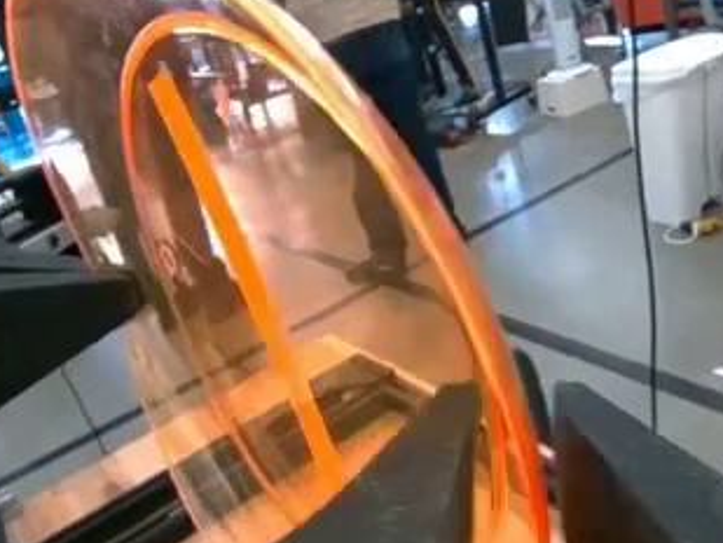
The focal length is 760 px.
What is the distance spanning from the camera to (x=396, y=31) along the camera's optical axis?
278.9 centimetres

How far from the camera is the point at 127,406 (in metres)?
2.663

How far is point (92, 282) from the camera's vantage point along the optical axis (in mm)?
209

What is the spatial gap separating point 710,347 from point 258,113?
82.65 inches

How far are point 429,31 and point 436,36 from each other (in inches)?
2.22

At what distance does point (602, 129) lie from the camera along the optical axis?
156.60 inches

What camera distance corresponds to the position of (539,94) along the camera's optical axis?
177.59 inches

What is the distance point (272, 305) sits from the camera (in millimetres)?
151

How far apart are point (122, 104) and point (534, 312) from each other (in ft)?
7.793

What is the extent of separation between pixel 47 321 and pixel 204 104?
0.329 feet

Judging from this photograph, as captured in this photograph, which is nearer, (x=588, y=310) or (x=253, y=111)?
(x=253, y=111)

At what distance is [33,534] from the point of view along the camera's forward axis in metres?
0.624

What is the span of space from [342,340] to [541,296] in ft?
8.135

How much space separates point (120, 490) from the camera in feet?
2.126

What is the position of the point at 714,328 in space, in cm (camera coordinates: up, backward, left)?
(-16.2, -204.7, -100.3)

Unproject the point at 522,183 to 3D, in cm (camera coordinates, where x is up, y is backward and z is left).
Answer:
(42.4, -360.8, -78.7)

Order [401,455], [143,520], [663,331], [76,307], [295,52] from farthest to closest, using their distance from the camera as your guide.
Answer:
[663,331]
[143,520]
[76,307]
[295,52]
[401,455]

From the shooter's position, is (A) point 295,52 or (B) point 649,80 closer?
(A) point 295,52

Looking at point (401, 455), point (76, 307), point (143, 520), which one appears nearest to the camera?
point (401, 455)

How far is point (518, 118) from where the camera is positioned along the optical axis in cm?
463.7

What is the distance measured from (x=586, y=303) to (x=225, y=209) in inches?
93.38

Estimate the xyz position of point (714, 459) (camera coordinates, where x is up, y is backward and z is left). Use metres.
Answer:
(-0.418, -1.598, -0.786)

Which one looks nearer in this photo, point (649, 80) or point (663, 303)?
point (663, 303)
